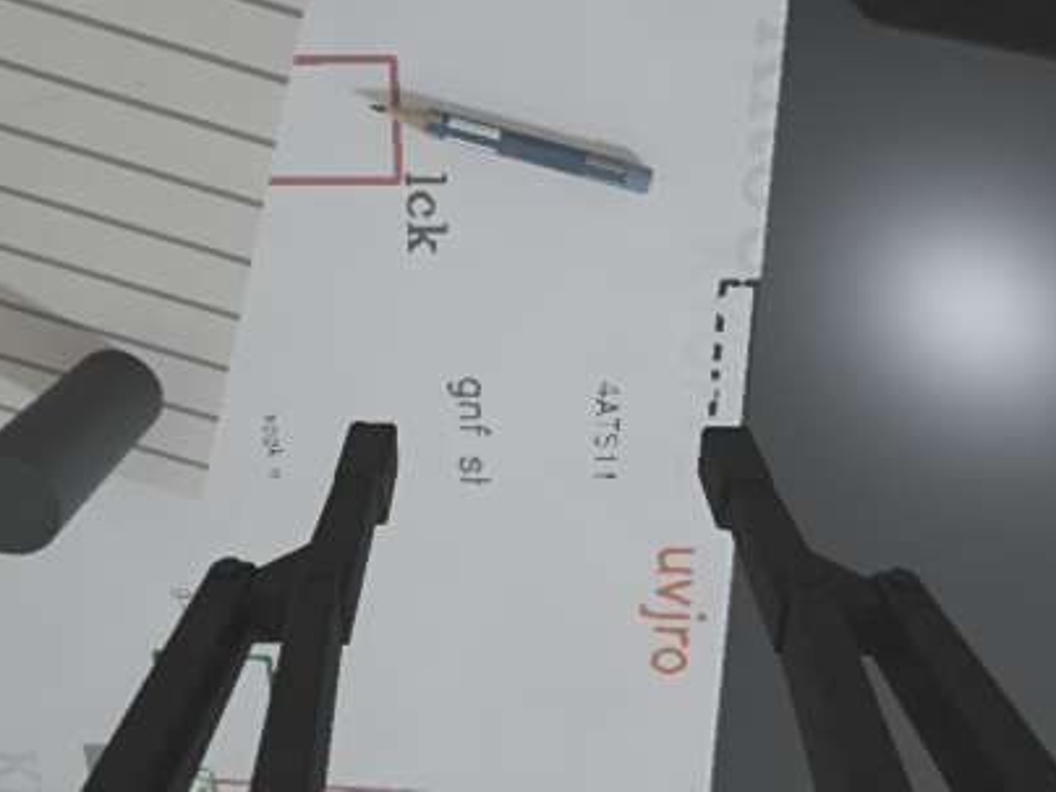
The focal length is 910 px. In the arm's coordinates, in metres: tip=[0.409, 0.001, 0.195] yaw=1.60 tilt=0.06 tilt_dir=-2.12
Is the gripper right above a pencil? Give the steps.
Pencil: at (524, 147)
Where the gripper would land: (551, 238)
Offset right in the image ~ -0.010 m
Offset up in the image ~ 0.036 m
Image right, in the arm's axes = (cos(yaw), sin(yaw)) = (cos(1.60), sin(1.60)) = (-0.029, 1.000)
Image up, in the arm's axes = (-sin(yaw), cos(yaw)) = (-1.000, -0.029)
Move = offset right * image right + offset up * image up = -0.010 * (-0.029, 1.000) + 0.036 * (-1.000, -0.029) = (-0.036, -0.011) m
Goal = tip + move = (0.409, 0.001) + (-0.036, -0.011) = (0.373, -0.010) m
Distance to move = sqrt((-0.036)**2 + (-0.011)**2) = 0.038 m
Lined up (within 0.02 m)? 0.038 >= 0.02, so no
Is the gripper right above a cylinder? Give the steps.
Cylinder: at (53, 453)
Where the gripper would land: (551, 238)
Offset right in the image ~ -0.167 m
Offset up in the image ~ -0.058 m
Image right, in the arm's axes = (cos(yaw), sin(yaw)) = (cos(1.60), sin(1.60)) = (-0.029, 1.000)
Image up, in the arm's axes = (-sin(yaw), cos(yaw)) = (-1.000, -0.029)
Move = offset right * image right + offset up * image up = -0.167 * (-0.029, 1.000) + (-0.058) * (-1.000, -0.029) = (0.063, -0.165) m
Goal = tip + move = (0.409, 0.001) + (0.063, -0.165) = (0.472, -0.164) m
Distance to move = sqrt(0.063**2 + (-0.165)**2) = 0.177 m
Lined up (within 0.02 m)? 0.177 >= 0.02, so no
